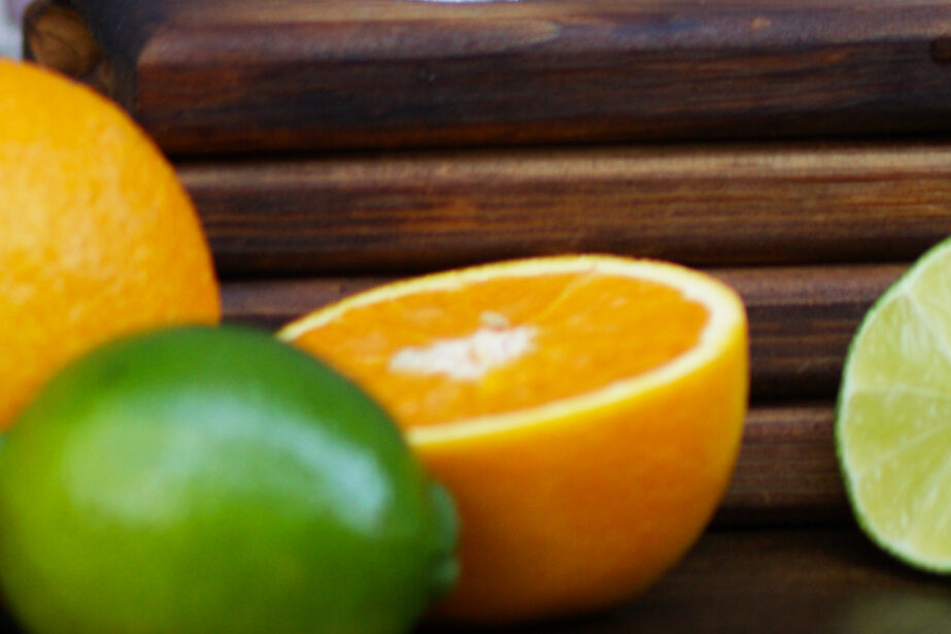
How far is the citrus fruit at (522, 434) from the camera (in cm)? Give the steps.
Edge pixels: (284, 334), (746, 334)
Physical size ≈ 6.7 cm
Size in the image = 746 − 284 = 462 px
Focal length ≈ 10910 px
Depth = focal length × physical size ÷ size in the image = 10910 × 6.7 ÷ 462 = 158.2 cm
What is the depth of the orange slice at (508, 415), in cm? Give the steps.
Edge pixels: (284, 334), (746, 334)
Physical size ≈ 6.7 cm
Size in the image = 746 − 284 = 462 px
Depth = focal length × physical size ÷ size in the image = 10910 × 6.7 ÷ 462 = 158.2 cm
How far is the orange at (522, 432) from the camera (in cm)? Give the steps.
Edge pixels: (283, 334), (746, 334)
Physical size ≈ 6.7 cm
Size in the image = 746 − 283 = 463 px
Depth = focal length × physical size ÷ size in the image = 10910 × 6.7 ÷ 463 = 157.9 cm
